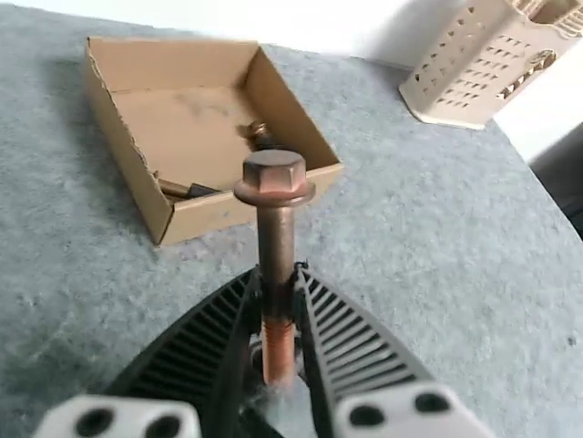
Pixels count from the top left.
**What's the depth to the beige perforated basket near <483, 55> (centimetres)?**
49.7

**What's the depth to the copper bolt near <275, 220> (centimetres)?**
11.5

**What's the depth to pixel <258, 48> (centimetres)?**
40.0

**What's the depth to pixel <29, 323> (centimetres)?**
22.6

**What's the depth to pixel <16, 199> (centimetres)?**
26.1

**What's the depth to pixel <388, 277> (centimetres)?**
36.5

